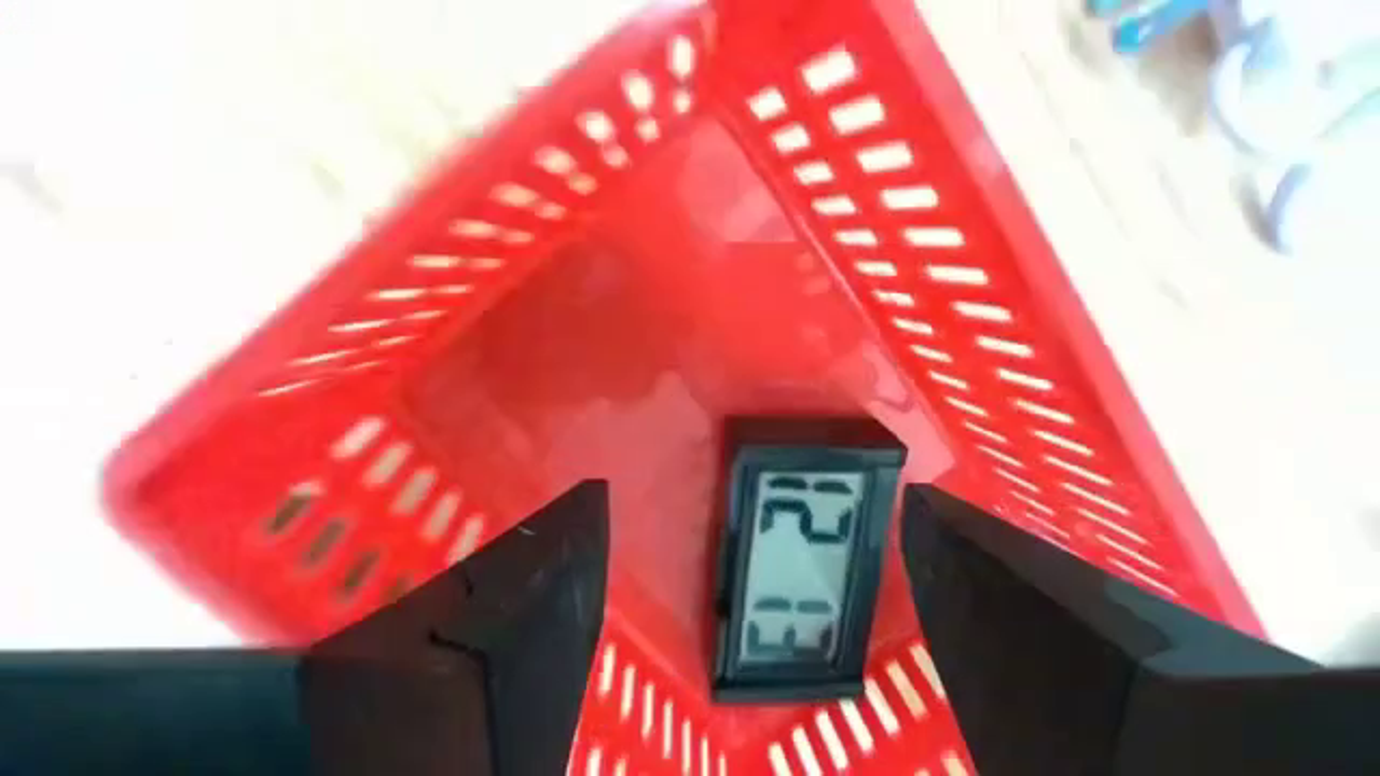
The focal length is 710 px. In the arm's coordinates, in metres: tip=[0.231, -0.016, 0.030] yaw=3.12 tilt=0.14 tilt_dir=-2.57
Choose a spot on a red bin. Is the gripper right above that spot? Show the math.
Red bin: pixel (645, 389)
Where the gripper would land: (725, 437)
Offset right in the image ~ -0.016 m
Offset up in the image ~ 0.008 m
Image right, in the arm's axes = (cos(yaw), sin(yaw)) = (cos(3.12), sin(3.12)) = (-1.000, 0.022)
Image up, in the arm's axes = (-sin(yaw), cos(yaw)) = (-0.022, -1.000)
Move = offset right * image right + offset up * image up = -0.016 * (-1.000, 0.022) + 0.008 * (-0.022, -1.000) = (0.016, -0.008) m
New position = tip + move = (0.231, -0.016) + (0.016, -0.008) = (0.247, -0.024) m
Distance to move = sqrt(0.016**2 + (-0.008)**2) = 0.018 m
Lined up (within 0.02 m)? 0.018 < 0.02, so yes
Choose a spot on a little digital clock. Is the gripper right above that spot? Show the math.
Little digital clock: pixel (803, 565)
Where the gripper would land: (725, 437)
Offset right in the image ~ 0.016 m
Offset up in the image ~ -0.028 m
Image right, in the arm's axes = (cos(yaw), sin(yaw)) = (cos(3.12), sin(3.12)) = (-1.000, 0.022)
Image up, in the arm's axes = (-sin(yaw), cos(yaw)) = (-0.022, -1.000)
Move = offset right * image right + offset up * image up = 0.016 * (-1.000, 0.022) + (-0.028) * (-0.022, -1.000) = (-0.015, 0.028) m
New position = tip + move = (0.231, -0.016) + (-0.015, 0.028) = (0.216, 0.012) m
Distance to move = sqrt((-0.015)**2 + 0.028**2) = 0.032 m
Lined up (within 0.02 m)? 0.032 >= 0.02, so no
